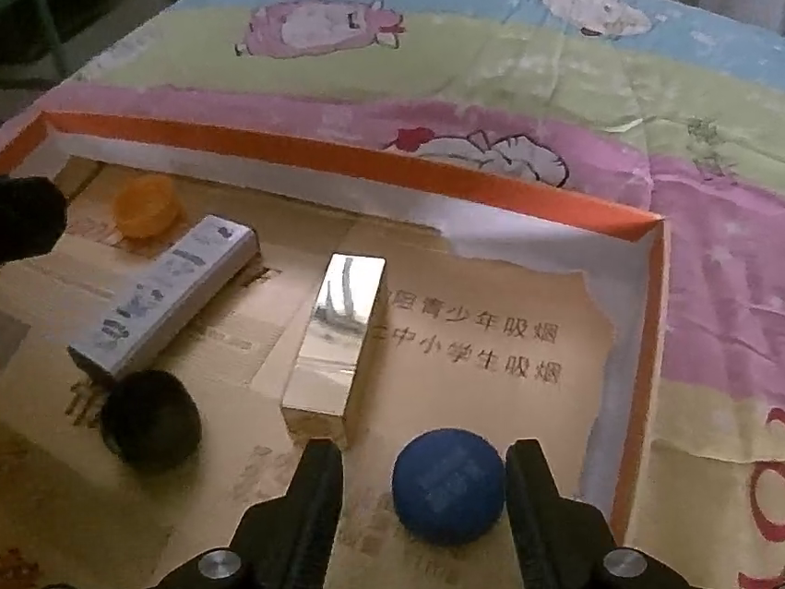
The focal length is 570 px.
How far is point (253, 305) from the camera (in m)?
0.192
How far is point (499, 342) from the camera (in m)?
0.180
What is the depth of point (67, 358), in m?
0.175
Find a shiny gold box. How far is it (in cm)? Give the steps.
Location: (338, 341)
Opposite edges: (301, 341), (362, 354)
Size in the image = sqrt((362 - 301)^2 + (354 - 341)^2) = 62 px
Real size: about 1.8 cm
Distance = focal length * real size / size in the image = 570 * 1.8 / 62 = 16.5 cm
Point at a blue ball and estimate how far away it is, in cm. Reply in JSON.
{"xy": [446, 488], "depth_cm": 13.4}
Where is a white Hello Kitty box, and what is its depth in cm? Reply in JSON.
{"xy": [172, 294], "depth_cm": 17.8}
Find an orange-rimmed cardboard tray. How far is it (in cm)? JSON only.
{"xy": [347, 170], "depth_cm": 20.5}
